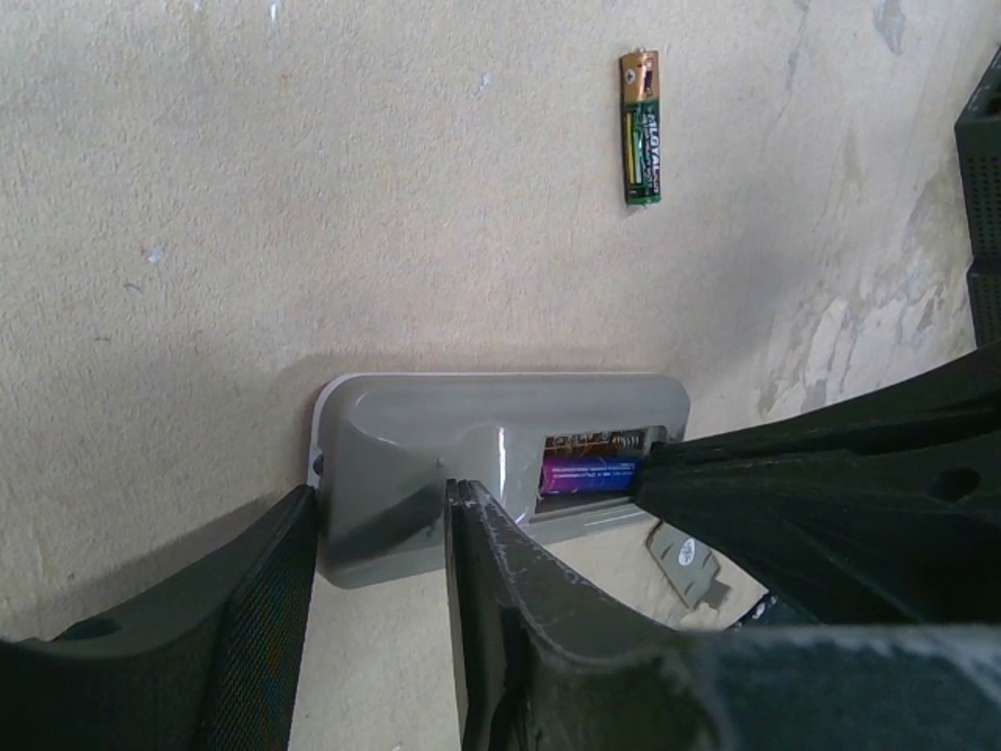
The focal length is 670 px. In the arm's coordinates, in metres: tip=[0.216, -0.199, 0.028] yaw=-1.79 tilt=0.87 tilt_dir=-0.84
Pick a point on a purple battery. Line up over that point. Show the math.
Purple battery: at (570, 473)
Where the gripper would land: (384, 488)
Offset right in the image: about 0.057 m
Offset up in the image: about -0.006 m, ignoring height (the point only appears above the landing spot because of the viewpoint)
Image right, in the arm's axes = (cos(yaw), sin(yaw)) = (cos(-1.79), sin(-1.79)) = (-0.217, -0.976)
Image up, in the arm's axes = (-sin(yaw), cos(yaw)) = (0.976, -0.217)
Move = offset right * image right + offset up * image up = 0.057 * (-0.217, -0.976) + (-0.006) * (0.976, -0.217) = (-0.018, -0.054) m
Target = tip + move = (0.216, -0.199) + (-0.018, -0.054) = (0.198, -0.253) m
Distance to move = sqrt((-0.018)^2 + (-0.054)^2) = 0.057 m
Lined up before moving (within 0.02 m)? 0.057 >= 0.02, so no
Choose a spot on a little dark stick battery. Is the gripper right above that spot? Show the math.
Little dark stick battery: at (638, 66)
Where the gripper would land: (384, 488)
Offset right in the image: about 0.088 m
Offset up in the image: about 0.105 m
Image right, in the arm's axes = (cos(yaw), sin(yaw)) = (cos(-1.79), sin(-1.79)) = (-0.217, -0.976)
Image up, in the arm's axes = (-sin(yaw), cos(yaw)) = (0.976, -0.217)
Move = offset right * image right + offset up * image up = 0.088 * (-0.217, -0.976) + 0.105 * (0.976, -0.217) = (0.083, -0.109) m
Target = tip + move = (0.216, -0.199) + (0.083, -0.109) = (0.299, -0.308) m
Distance to move = sqrt(0.083^2 + (-0.109)^2) = 0.137 m
Lined up (within 0.02 m)? 0.137 >= 0.02, so no
